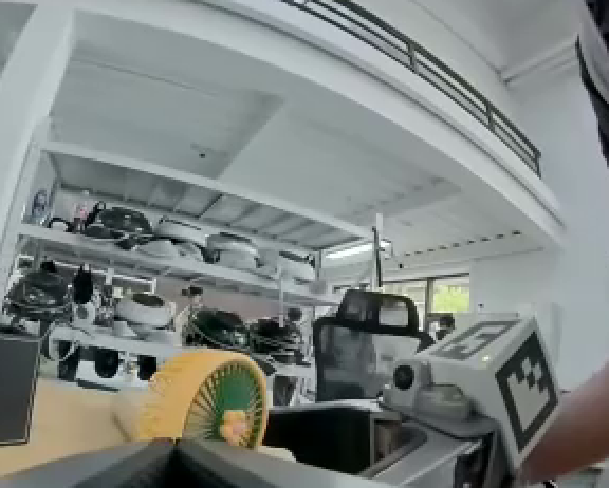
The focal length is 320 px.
A string stretched from the spot at pixel (x=259, y=235) to the spot at pixel (x=231, y=79) would measure 1.1 m.
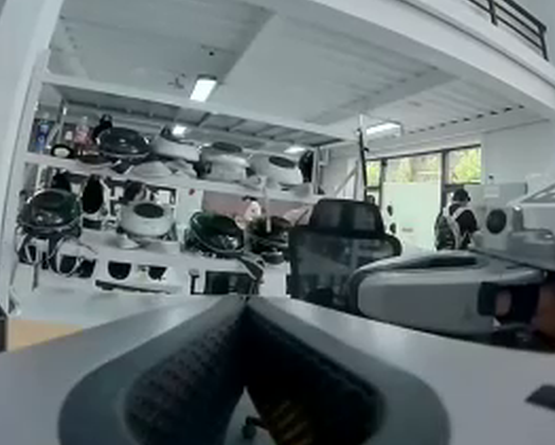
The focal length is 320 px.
A string stretched from the spot at pixel (x=278, y=140) to the spot at pixel (x=191, y=229) would measure 1.1 m.
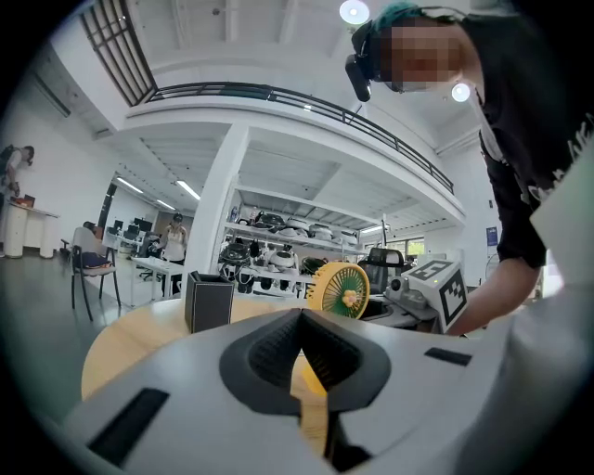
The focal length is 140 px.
A string stretched from the spot at pixel (x=401, y=292) to the spot at pixel (x=179, y=173) would measure 4.5 m.
